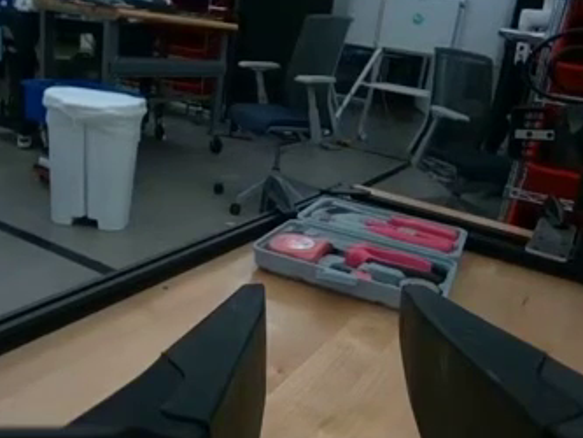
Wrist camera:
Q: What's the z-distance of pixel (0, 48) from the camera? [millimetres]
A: Its depth is about 3739 millimetres.
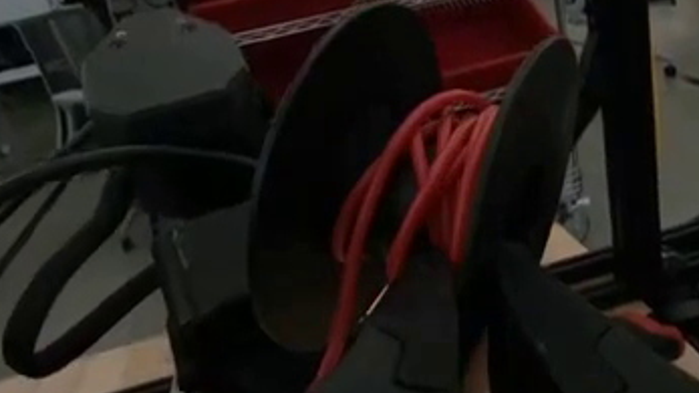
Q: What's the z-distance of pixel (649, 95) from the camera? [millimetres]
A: Its depth is about 515 millimetres.
